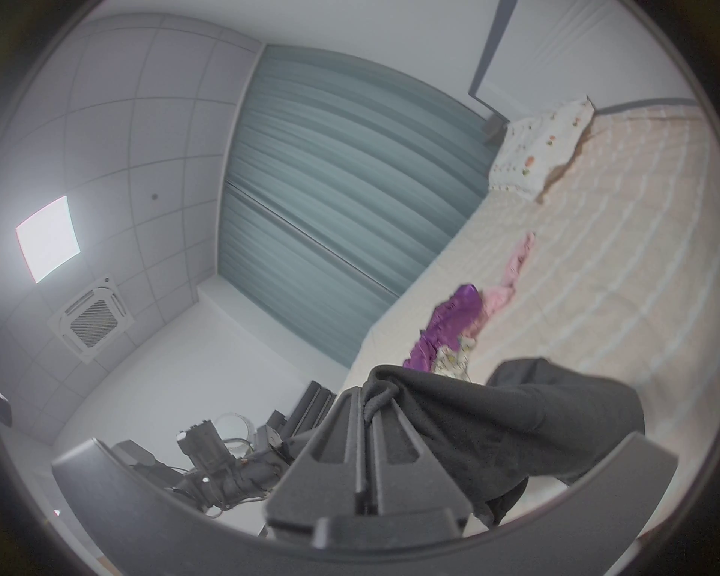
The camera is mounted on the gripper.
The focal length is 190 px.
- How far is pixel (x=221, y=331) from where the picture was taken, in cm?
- Around 269.2 cm.
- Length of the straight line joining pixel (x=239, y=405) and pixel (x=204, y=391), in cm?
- Around 52.8 cm.
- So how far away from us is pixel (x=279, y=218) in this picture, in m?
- Around 1.980 m.
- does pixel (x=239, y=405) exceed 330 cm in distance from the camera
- No.
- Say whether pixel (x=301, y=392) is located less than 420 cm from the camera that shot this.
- Yes.
